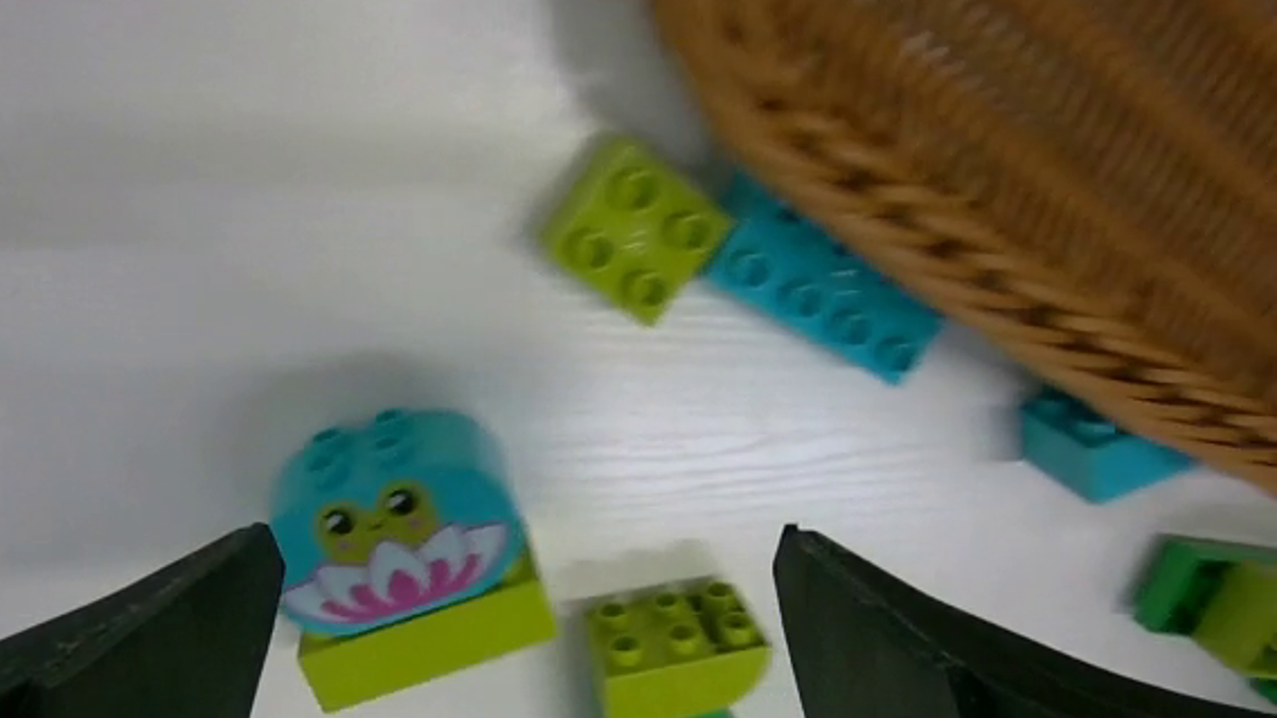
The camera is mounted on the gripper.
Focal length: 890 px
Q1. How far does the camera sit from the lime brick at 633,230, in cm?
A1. The depth is 19.9 centimeters.

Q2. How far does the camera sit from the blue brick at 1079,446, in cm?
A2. The depth is 23.7 centimeters.

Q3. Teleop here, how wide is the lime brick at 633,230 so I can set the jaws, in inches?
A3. Roughly 1.3 inches.

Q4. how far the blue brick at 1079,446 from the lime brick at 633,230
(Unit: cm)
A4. Roughly 13.8 centimeters in a straight line.

